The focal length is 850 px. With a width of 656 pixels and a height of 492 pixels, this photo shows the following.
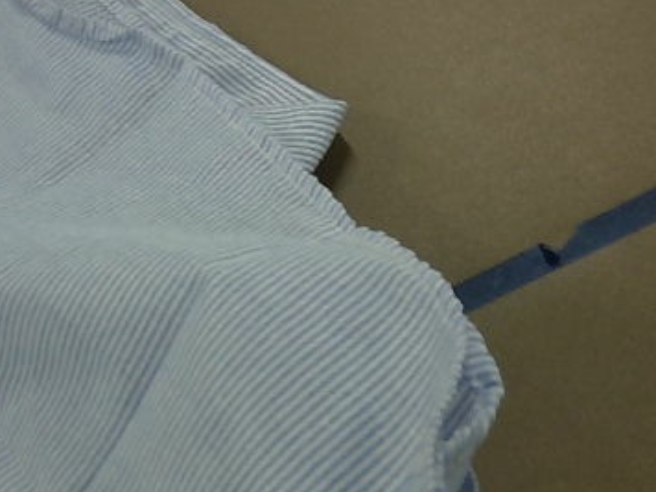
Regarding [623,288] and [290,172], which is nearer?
[623,288]

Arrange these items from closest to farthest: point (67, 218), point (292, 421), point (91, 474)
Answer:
1. point (292, 421)
2. point (91, 474)
3. point (67, 218)

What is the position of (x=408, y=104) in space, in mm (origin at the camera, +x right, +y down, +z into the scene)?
(27, -48, 289)

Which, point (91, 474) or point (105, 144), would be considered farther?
point (105, 144)

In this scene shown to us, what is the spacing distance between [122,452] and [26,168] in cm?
12.3

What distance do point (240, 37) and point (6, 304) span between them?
13.1 cm

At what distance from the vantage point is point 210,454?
21.4 cm

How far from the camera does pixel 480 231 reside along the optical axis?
0.261 metres

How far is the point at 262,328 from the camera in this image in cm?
21.4

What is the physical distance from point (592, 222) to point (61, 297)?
0.520 ft

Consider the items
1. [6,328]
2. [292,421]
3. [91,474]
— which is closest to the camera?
[292,421]

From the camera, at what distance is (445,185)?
0.271 meters

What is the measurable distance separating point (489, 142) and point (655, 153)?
0.049 m

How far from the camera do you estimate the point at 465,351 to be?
20.5 cm

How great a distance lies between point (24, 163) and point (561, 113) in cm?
18.7

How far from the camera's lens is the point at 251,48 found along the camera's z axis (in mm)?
316

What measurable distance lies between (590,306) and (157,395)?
0.123 metres

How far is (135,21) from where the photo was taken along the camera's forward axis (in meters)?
0.330

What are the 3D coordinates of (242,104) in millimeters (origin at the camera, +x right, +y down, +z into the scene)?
(-30, -50, 301)

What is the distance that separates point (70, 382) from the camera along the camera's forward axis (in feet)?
0.812

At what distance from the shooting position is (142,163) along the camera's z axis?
11.62 inches

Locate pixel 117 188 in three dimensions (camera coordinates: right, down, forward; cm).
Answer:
(-7.2, -2.0, 29.1)

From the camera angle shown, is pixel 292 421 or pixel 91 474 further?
pixel 91 474
